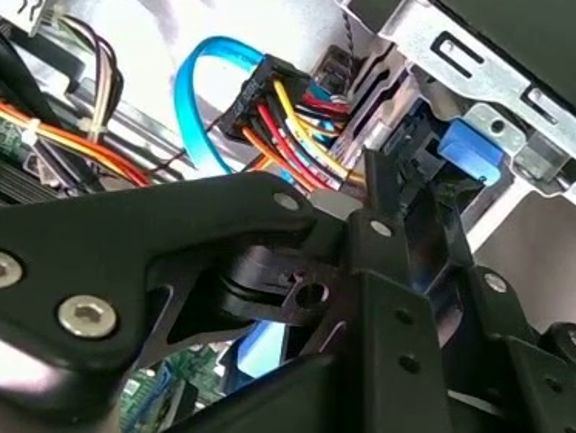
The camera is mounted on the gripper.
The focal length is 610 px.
what is distance of the point at (343, 362) to the camera
Answer:
8.5 cm.
How far off is the point at (377, 126) from whoever took this picture?
Answer:
16.9 cm.
How far back is the point at (467, 328) relative to the point at (409, 336), as seen by the camera?
Answer:
2.4 cm.
how far away is the point at (575, 62) from the camera in this shot
Answer:
12.7 cm.
